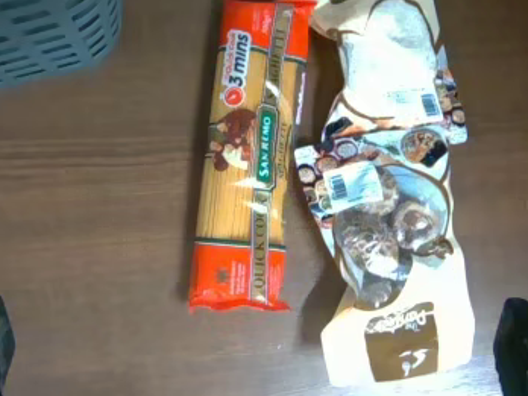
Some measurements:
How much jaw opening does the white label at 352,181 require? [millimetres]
50
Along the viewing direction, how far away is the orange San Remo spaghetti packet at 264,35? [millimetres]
468
